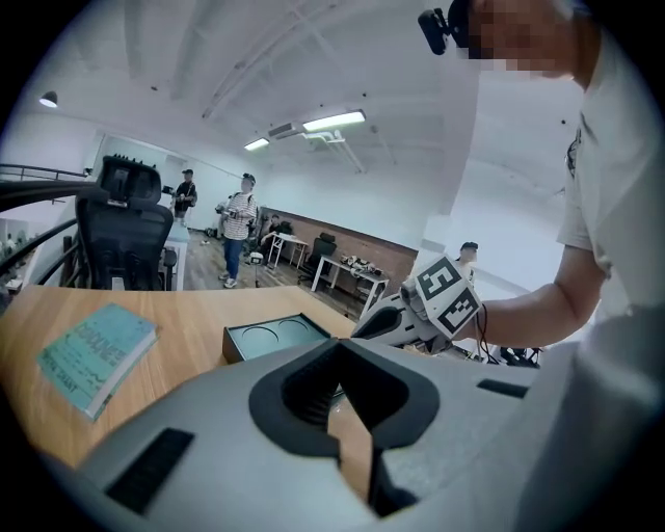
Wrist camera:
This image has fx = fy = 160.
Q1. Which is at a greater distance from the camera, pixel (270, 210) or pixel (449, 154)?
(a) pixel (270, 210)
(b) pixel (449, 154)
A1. (a)

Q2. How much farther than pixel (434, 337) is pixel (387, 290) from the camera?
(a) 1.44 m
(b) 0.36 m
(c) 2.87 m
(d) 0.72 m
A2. (c)

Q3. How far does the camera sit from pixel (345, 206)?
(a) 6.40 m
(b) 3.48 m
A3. (b)

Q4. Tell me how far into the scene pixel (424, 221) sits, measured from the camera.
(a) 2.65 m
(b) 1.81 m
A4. (a)

